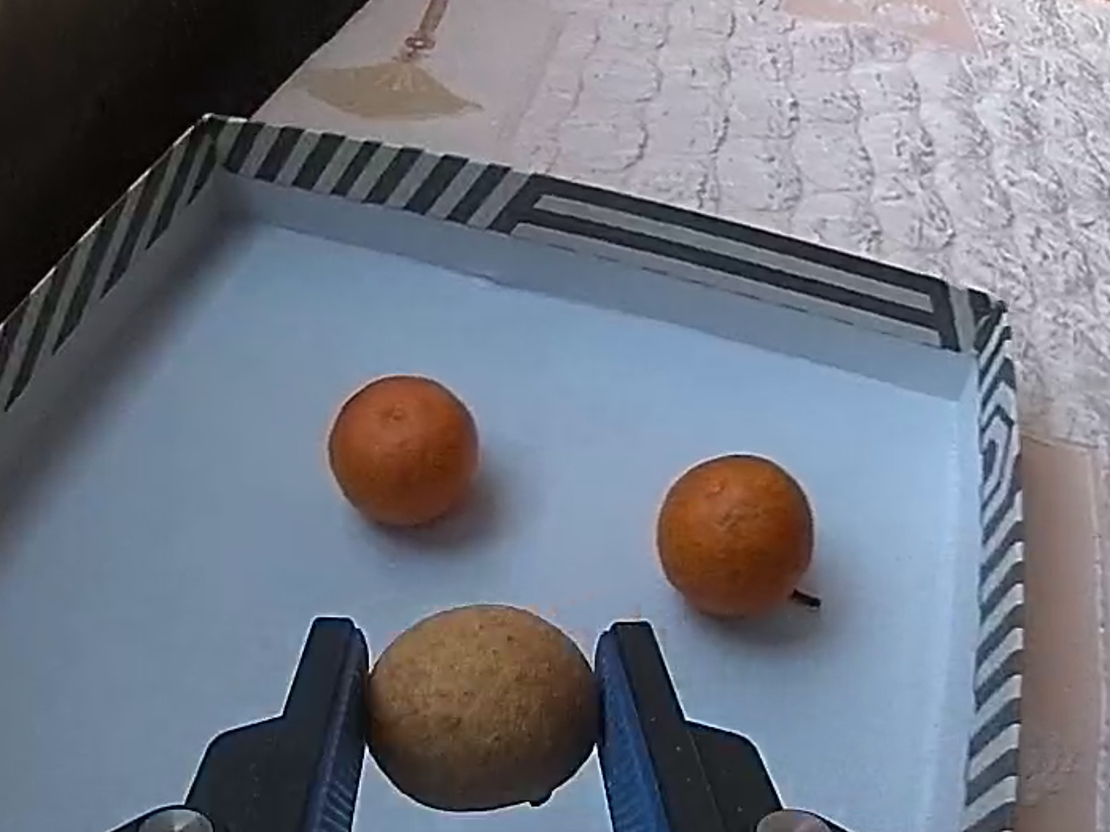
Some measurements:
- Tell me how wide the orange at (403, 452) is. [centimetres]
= 3.1
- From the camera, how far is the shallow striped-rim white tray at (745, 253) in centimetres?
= 23.6
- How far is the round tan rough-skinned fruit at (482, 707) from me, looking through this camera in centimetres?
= 10.7
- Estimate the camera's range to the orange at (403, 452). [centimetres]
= 19.8
